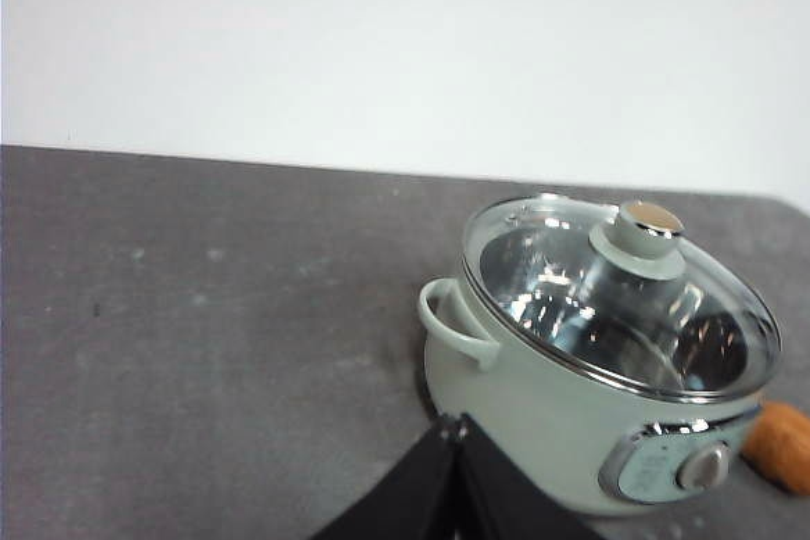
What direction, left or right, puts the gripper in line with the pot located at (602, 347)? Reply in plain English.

right

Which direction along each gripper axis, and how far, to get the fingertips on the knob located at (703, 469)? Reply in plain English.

15.6 centimeters to the right, 16.1 centimeters down and 22.0 centimeters forward.

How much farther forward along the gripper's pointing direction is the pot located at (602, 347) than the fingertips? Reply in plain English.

Still 39.7 centimeters.

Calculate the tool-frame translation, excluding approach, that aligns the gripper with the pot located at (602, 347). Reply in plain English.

It's 13.2 centimeters to the right and 15.7 centimeters down in the gripper's frame.

